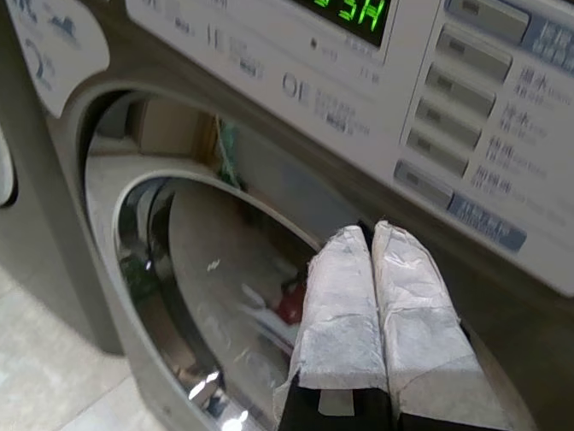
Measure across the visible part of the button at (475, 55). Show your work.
True size ≈ 2.7 cm
Opposite edges: (439, 38), (508, 70)
Size in the image = sqrt((508 - 439)^2 + (70 - 38)^2) = 76 px
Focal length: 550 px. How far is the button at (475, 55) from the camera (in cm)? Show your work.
Depth = focal length * true size / size in the image = 550 * 2.7 / 76 = 19.5 cm
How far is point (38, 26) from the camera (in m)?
0.419
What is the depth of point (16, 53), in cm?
57.4
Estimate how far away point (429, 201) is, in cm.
25.1
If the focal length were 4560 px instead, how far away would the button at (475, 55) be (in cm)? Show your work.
Depth = focal length * true size / size in the image = 4560 * 2.7 / 76 = 162.0 cm
